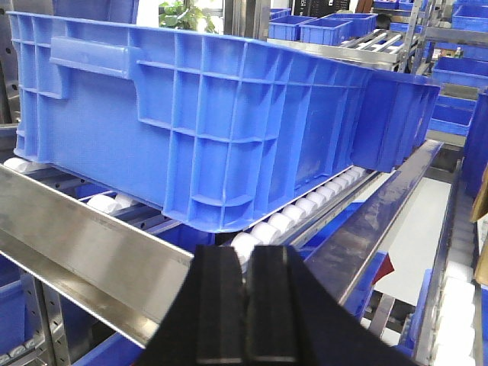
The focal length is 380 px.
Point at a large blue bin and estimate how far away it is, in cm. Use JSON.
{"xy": [395, 116], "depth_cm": 64.4}
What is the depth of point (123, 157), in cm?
37.6
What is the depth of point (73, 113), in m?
0.40
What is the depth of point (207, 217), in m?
0.34
